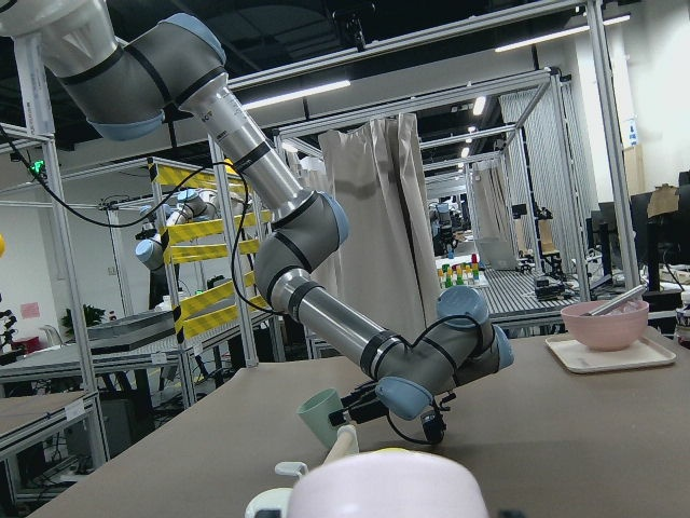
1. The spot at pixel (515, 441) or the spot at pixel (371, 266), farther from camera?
The farther one is the spot at pixel (371, 266).
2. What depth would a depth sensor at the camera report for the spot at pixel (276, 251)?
I'd estimate 85.3 centimeters.
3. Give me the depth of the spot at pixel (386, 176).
It's roughly 206.5 centimeters from the lens.
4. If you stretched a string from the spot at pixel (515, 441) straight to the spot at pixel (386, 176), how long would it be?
Best guess: 141.3 centimeters.
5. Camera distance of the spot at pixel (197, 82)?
Approximately 85.7 centimeters.
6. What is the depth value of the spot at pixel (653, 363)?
I'd estimate 103.8 centimeters.
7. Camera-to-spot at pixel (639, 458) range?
The camera is 69.4 centimeters from the spot at pixel (639, 458).
